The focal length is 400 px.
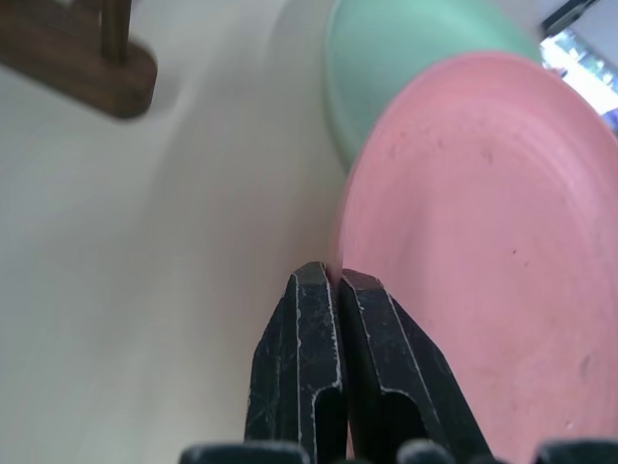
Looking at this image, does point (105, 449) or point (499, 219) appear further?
point (499, 219)

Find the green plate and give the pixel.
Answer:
[414, 48]

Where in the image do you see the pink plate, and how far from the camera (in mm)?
(495, 246), 158 mm

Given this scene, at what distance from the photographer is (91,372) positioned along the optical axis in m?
0.120

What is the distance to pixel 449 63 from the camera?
0.141 meters

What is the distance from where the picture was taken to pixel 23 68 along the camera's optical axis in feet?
0.451

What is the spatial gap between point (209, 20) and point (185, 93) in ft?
0.133

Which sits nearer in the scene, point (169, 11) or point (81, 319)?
point (81, 319)

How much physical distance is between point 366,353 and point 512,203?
0.429ft

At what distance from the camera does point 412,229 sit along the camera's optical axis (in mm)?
137

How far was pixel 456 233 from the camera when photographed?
0.486 ft

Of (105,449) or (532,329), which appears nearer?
(105,449)

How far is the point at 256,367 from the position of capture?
65mm

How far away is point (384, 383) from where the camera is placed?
6.0 centimetres

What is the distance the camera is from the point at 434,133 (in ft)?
0.486

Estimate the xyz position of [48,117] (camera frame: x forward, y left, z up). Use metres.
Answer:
(0.138, 0.093, 0.041)

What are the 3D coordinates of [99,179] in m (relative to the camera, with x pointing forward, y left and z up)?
(0.140, 0.075, 0.019)

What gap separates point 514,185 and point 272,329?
0.465 ft

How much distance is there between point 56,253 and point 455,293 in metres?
0.135
